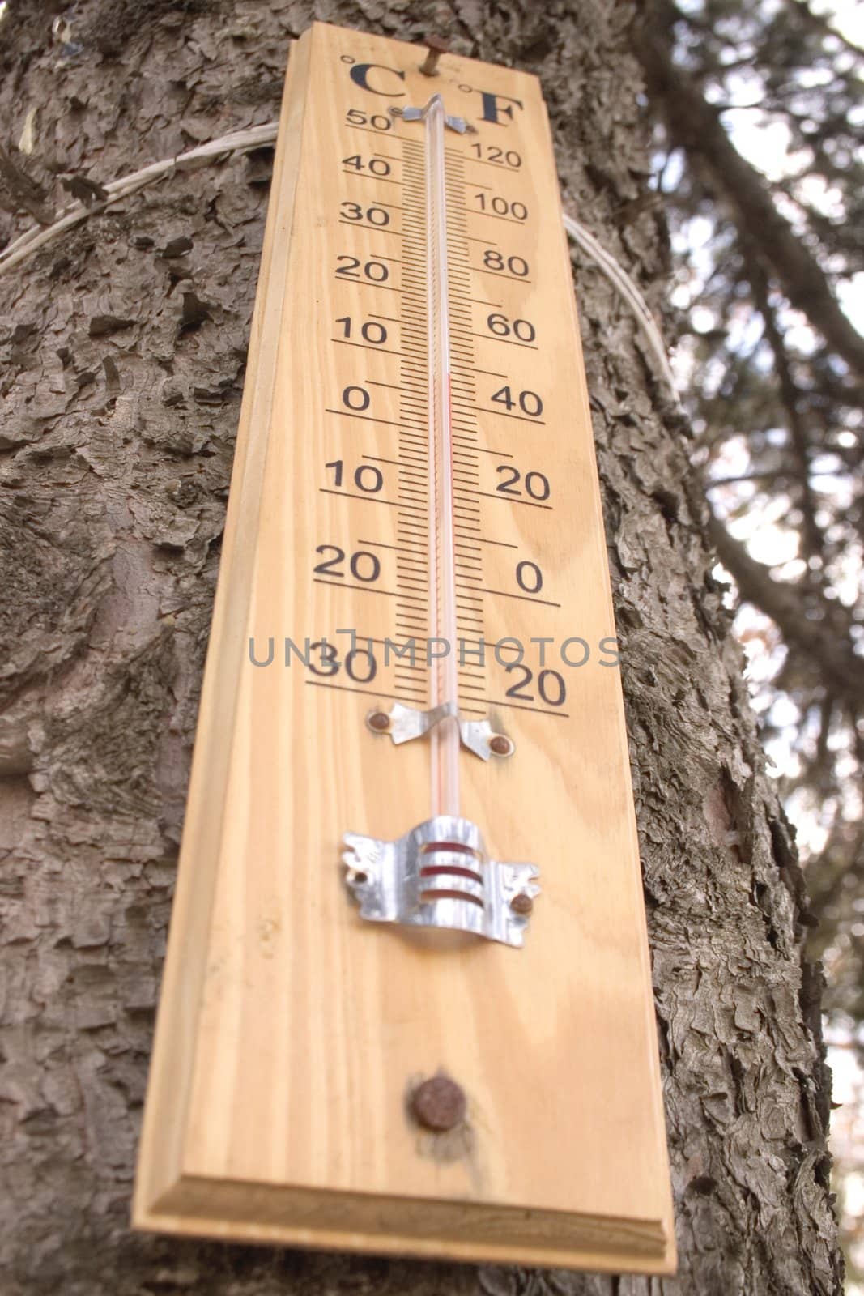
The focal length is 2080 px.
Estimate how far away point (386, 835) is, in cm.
21.7
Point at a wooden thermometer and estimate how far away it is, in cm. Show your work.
Pixel: (407, 722)
Edge pixels: (407, 51), (416, 1248)
Size in the image = √((416 - 407)² + (1248 - 51)²) = 1197 px
Actual size ≈ 12.9 cm
Depth = focal length · actual size / size in the image = 2080 · 12.9 / 1197 = 22.4 cm
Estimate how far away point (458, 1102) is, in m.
0.201
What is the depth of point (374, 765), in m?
0.222
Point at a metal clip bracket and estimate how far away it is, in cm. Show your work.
Pixel: (440, 880)
Edge pixels: (342, 859), (531, 901)
Size in the image = √((531 - 342)² + (901 - 859)²) = 194 px
Actual size ≈ 2.0 cm
Depth = focal length · actual size / size in the image = 2080 · 2.0 / 194 = 21.4 cm
